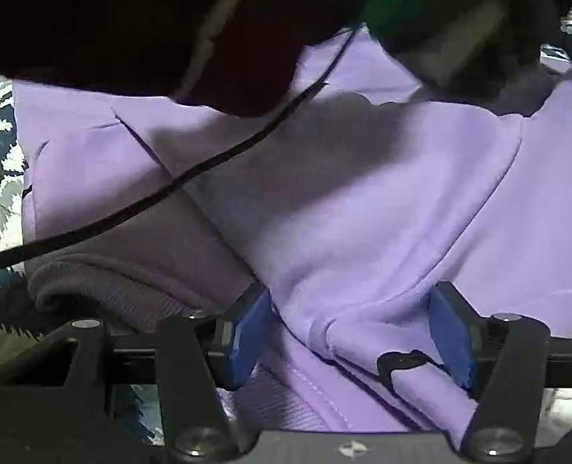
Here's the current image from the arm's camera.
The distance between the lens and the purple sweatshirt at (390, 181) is 18.7 centimetres.
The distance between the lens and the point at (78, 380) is 7.4 centimetres.
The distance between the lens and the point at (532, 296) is 13.7 centimetres.
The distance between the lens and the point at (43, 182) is 23.3 centimetres.
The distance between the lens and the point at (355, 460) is 5.6 centimetres.
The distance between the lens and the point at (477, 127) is 20.5 centimetres.
